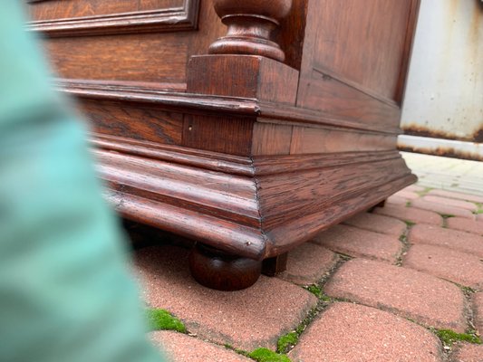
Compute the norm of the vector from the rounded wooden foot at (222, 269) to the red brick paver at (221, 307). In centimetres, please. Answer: 3.8 cm.
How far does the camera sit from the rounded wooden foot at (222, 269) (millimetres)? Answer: 624 mm.
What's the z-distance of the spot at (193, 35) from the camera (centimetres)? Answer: 73.0 cm.
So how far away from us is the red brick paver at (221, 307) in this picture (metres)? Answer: 0.608 m.
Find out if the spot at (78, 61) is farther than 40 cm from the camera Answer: Yes.
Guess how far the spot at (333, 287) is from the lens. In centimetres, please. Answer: 68.0 cm.
